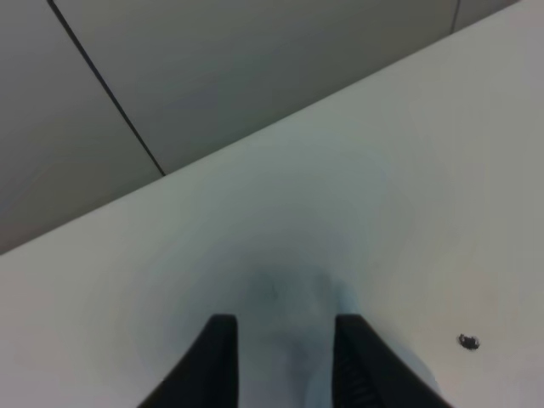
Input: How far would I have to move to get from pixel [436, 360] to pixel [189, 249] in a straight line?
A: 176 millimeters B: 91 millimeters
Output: A: 176 millimeters
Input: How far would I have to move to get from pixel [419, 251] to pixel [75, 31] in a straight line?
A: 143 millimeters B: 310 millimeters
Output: B: 310 millimeters
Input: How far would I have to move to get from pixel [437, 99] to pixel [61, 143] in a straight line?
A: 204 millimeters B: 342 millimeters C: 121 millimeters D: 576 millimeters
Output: B: 342 millimeters
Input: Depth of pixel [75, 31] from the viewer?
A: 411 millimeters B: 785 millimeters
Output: A: 411 millimeters
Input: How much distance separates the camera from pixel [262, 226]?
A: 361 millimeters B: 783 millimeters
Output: A: 361 millimeters
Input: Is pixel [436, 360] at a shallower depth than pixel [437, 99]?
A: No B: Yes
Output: B: Yes
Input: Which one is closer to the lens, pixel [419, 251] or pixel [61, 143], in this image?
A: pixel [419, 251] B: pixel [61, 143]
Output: A: pixel [419, 251]
